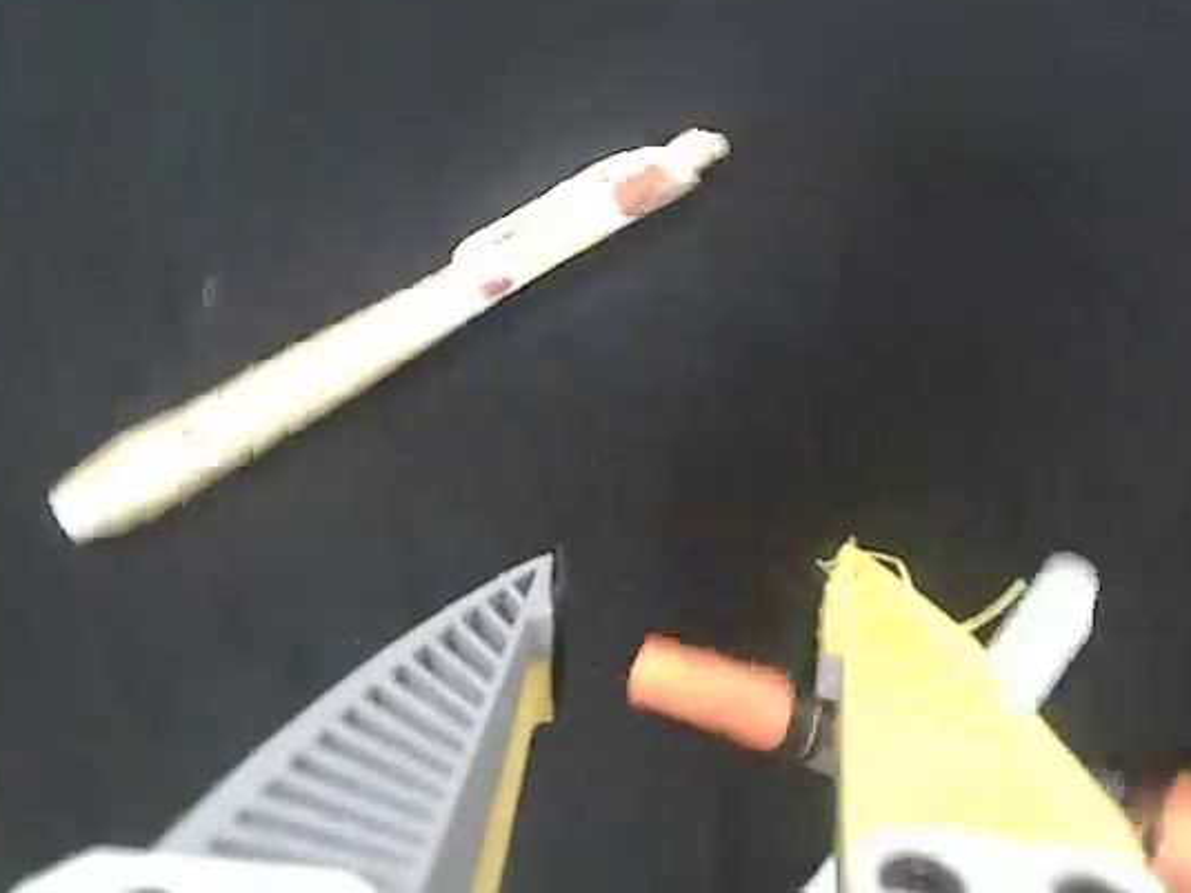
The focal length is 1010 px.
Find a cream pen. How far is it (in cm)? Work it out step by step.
Position in the image: (378, 343)
Opposite edges: (57, 523), (711, 131)
Span in the image = √((711 − 57)² + (523 − 131)²) = 762 px
Actual span ≈ 14.5 cm
Depth = focal length × actual span / span in the image = 1010 × 14.5 / 762 = 19.2 cm
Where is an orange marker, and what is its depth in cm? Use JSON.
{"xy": [712, 691], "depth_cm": 18.9}
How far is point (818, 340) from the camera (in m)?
0.208
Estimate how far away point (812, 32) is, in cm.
22.1
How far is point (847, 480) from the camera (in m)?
0.203
